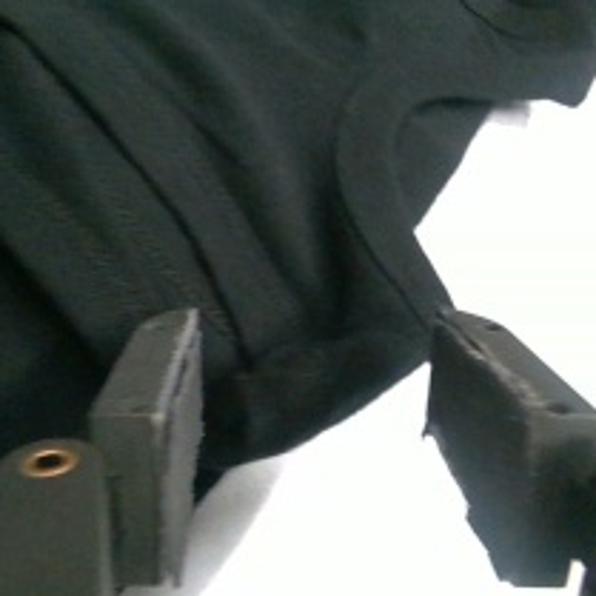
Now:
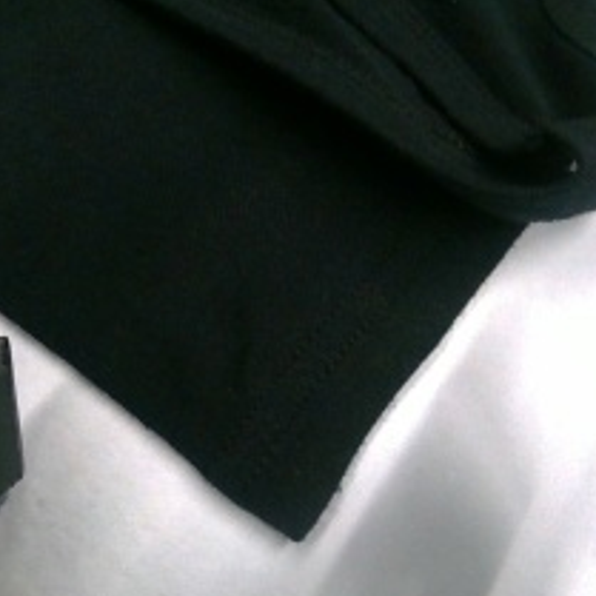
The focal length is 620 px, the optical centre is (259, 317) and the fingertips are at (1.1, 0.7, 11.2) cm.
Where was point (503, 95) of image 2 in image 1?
[283, 267]
